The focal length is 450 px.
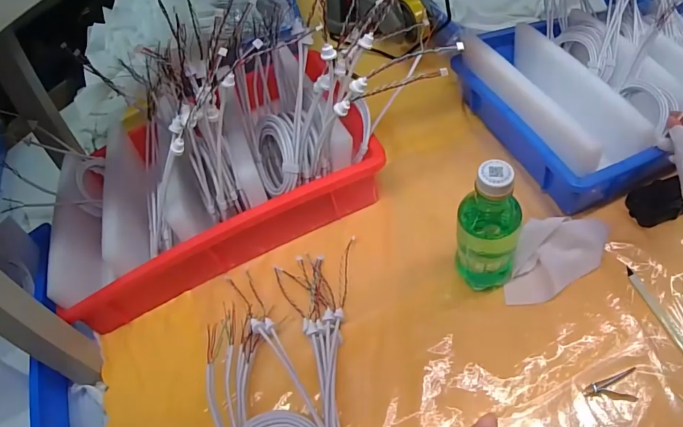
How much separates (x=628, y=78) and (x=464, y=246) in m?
0.333

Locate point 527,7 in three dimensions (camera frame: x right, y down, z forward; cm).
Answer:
(33.3, -40.9, 74.9)

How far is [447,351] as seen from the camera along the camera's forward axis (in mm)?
400

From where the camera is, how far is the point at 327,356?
416mm

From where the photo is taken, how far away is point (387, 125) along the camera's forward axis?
24.71 inches

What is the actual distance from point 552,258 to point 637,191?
0.162 metres

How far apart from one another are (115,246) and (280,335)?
21.6cm

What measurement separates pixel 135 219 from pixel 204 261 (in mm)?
114

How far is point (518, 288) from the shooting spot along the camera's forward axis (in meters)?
0.425

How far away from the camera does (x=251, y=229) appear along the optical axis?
481mm

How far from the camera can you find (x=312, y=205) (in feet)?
1.608

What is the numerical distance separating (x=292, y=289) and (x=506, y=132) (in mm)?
315

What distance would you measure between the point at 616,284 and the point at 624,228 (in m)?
0.080

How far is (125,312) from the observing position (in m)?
0.490

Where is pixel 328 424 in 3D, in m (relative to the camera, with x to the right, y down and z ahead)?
(-0.018, 0.180, 0.360)

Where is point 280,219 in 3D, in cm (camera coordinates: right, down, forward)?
(-6.7, 0.5, 49.1)

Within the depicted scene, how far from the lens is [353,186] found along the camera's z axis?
0.499 metres

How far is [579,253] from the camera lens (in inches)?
16.48
